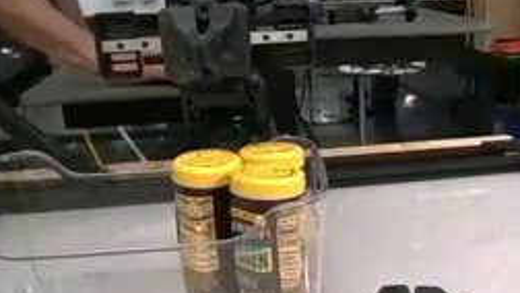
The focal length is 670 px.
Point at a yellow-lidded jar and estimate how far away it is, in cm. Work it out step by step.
Position in the image: (207, 166)
Opposite edges: (177, 228), (231, 229)
Apparent span = sqrt((231 - 177)^2 + (229 - 228)^2) = 54 px
Actual span ≈ 3.8 cm
Distance = focal length * actual span / apparent span = 670 * 3.8 / 54 = 47.1 cm
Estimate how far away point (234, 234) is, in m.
0.47
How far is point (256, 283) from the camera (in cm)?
44.8
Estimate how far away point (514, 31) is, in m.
2.17
